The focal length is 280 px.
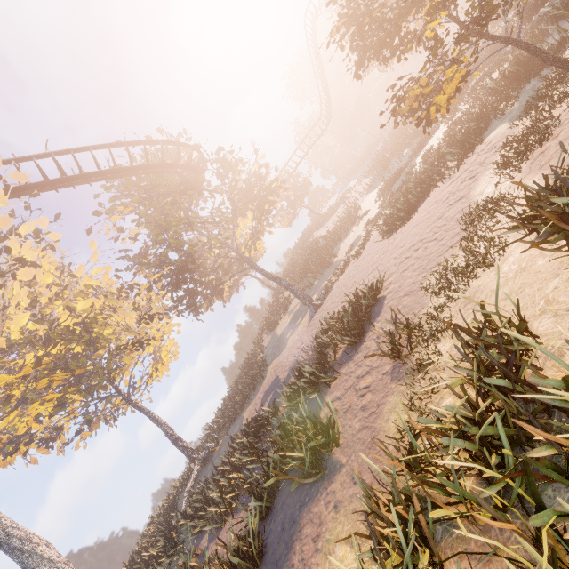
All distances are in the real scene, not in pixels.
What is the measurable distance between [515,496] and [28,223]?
73.4ft

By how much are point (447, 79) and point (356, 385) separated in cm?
906

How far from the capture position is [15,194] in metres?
15.8

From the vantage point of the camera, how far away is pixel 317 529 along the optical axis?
598 centimetres

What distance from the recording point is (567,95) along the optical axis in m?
8.44

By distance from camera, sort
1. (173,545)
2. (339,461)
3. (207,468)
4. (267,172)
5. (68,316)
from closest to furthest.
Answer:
(339,461), (173,545), (68,316), (207,468), (267,172)

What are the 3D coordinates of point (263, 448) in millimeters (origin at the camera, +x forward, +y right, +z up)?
(12414, -912, -7157)

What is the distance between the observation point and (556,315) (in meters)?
4.38

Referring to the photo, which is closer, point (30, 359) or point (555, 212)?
point (555, 212)

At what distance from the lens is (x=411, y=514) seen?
3.65 metres

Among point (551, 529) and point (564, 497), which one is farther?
point (564, 497)

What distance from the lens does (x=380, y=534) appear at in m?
4.09

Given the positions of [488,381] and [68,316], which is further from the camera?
[68,316]

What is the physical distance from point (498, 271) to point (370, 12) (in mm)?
9197

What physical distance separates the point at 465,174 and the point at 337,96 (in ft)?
175

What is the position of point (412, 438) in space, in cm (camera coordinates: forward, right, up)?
(460, 208, -249)

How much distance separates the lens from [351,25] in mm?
9086

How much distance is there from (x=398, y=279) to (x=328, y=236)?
25.0 m

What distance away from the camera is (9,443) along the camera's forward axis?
18516mm

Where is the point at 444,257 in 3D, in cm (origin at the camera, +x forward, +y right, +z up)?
(927, 520, 88)

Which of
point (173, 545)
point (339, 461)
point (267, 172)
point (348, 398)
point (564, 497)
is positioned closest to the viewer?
point (564, 497)

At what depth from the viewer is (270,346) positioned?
29.5 metres

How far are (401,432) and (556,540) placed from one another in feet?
9.87
